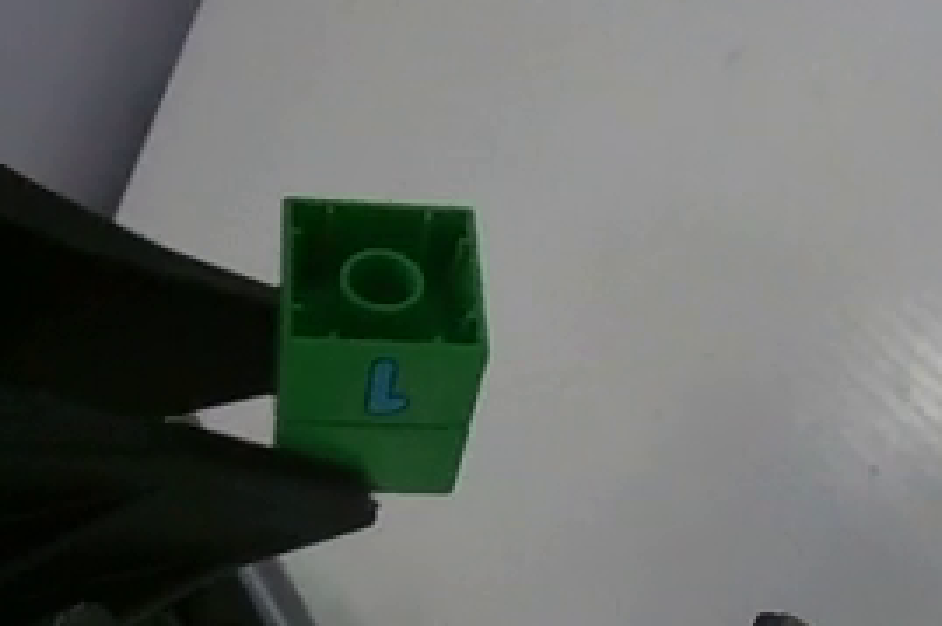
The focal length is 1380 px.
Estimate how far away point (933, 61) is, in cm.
34.8
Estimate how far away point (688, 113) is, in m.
0.408
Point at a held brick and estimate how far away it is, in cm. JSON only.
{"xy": [383, 344], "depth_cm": 21.3}
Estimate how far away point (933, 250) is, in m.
0.348
